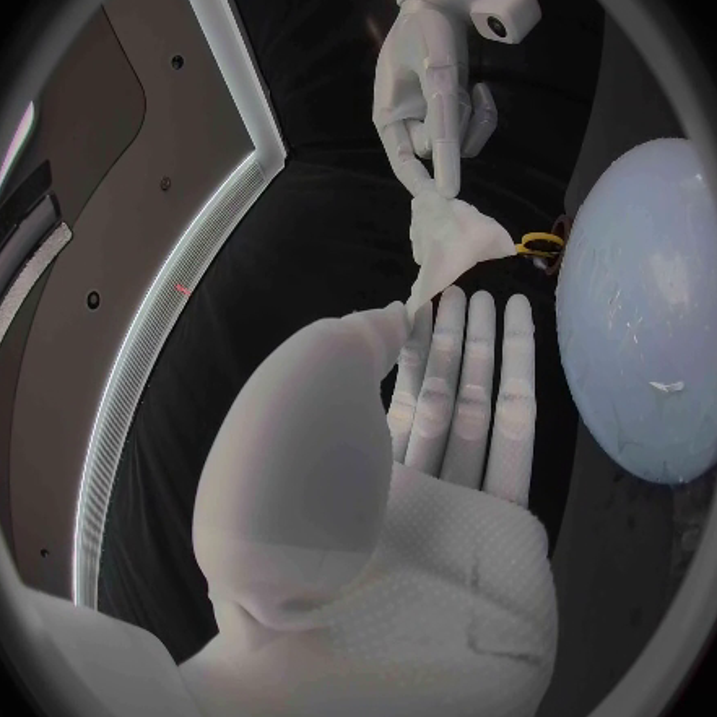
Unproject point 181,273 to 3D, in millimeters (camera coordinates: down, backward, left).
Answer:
(-396, -999, 1033)

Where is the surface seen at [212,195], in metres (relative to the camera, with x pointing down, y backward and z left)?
(-0.783, -1.008, 0.876)

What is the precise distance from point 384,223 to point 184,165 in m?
1.149

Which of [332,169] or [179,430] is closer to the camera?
[179,430]

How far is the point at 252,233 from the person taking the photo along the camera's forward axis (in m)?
1.102

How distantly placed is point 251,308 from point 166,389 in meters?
0.628

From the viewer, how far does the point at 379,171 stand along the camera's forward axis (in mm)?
1013

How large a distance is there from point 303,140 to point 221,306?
103.0 centimetres

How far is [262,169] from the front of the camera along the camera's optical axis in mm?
1181

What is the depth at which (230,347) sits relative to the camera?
0.873 m

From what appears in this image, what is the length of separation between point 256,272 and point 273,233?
212 mm

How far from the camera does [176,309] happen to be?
102.9cm

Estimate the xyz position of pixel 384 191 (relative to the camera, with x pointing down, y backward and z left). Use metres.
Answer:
(-0.653, -0.951, -0.128)

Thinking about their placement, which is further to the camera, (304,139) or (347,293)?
(304,139)

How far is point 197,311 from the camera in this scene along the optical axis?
1.017 meters

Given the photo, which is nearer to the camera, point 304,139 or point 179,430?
point 179,430

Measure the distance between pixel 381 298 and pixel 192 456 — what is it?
0.943m

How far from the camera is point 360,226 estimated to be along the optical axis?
911 mm

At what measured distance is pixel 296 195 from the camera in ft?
3.657

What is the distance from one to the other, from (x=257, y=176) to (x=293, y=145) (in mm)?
320

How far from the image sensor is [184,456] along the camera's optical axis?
758mm
